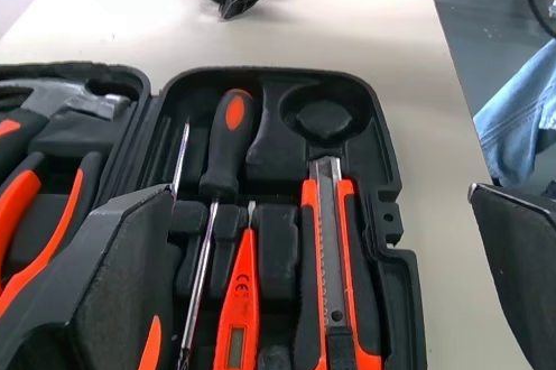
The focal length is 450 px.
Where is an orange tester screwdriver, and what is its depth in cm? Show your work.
Position in the image: (237, 341)
Opposite edges: (221, 313), (259, 318)
Size in pixels = sqrt((259 - 221)^2 + (318 - 313)^2) = 38 px
Physical size ≈ 1.7 cm
Distance = focal length * physical size / size in pixels = 450 * 1.7 / 38 = 20.1 cm
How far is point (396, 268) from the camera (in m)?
0.207
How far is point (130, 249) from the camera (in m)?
0.077
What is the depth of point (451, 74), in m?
0.352
